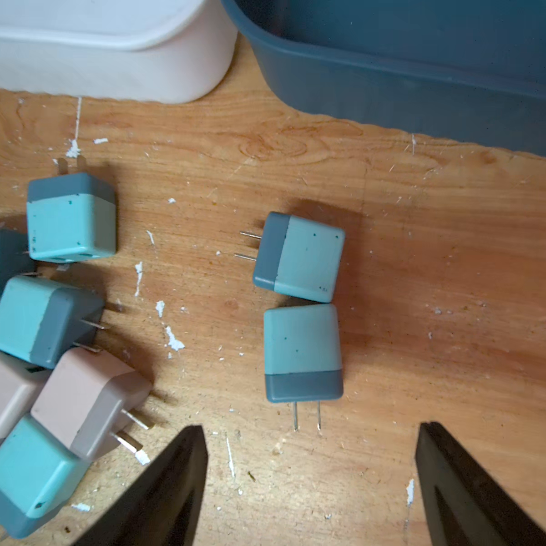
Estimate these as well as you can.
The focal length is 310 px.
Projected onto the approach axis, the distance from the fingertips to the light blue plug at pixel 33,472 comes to 3.6 centimetres.
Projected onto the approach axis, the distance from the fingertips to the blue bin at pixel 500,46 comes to 17.7 centimetres.
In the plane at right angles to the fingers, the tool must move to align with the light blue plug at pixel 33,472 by 14.9 centimetres to the left and 7.8 centimetres down.
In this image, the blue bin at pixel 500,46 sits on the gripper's right.
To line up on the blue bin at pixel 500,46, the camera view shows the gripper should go up.
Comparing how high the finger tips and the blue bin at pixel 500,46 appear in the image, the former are lower.
